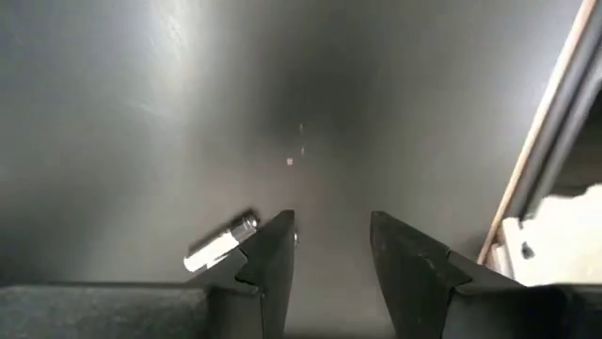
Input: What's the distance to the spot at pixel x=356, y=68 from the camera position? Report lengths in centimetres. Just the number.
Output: 14.2
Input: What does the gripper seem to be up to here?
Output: It seems to be moving over a dark surface with its jaws open, perhaps to pick up a small item.
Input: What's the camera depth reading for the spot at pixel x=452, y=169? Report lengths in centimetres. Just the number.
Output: 16.4
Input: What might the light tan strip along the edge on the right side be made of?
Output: It looks like wood or a wood-coloured edging, though the blur makes it hard to be certain.
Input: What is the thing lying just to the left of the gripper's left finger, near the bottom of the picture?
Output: It is a small, pale, shiny cylinder that looks like a battery.
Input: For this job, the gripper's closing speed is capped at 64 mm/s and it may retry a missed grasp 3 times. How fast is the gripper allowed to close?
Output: At most 64 mm/s.
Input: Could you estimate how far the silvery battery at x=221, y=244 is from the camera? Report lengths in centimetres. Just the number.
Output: 17.0
